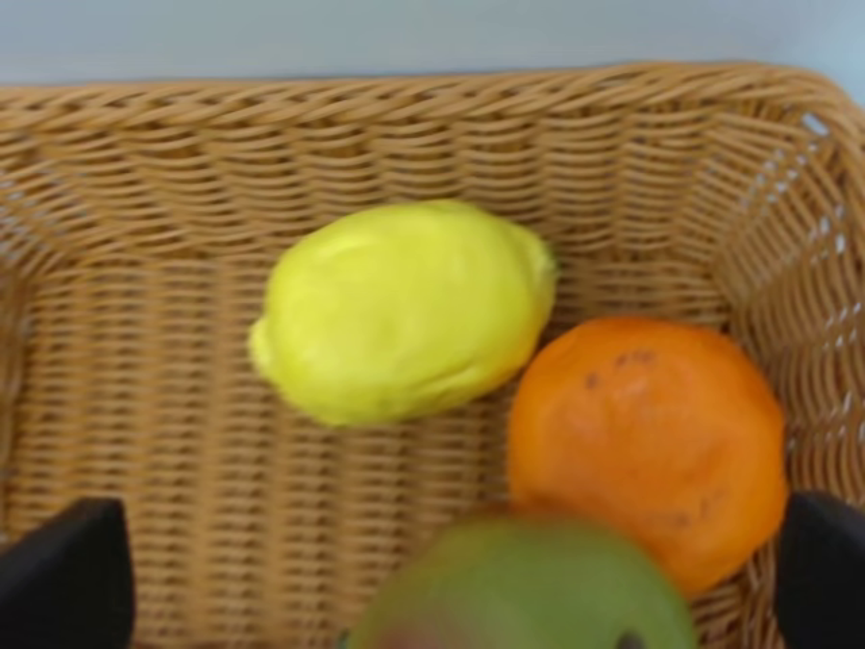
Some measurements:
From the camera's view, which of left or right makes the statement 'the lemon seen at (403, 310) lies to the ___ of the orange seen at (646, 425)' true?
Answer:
left
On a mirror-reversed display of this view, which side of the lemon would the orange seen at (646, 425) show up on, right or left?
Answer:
left
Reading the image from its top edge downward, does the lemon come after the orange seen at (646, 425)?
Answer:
no
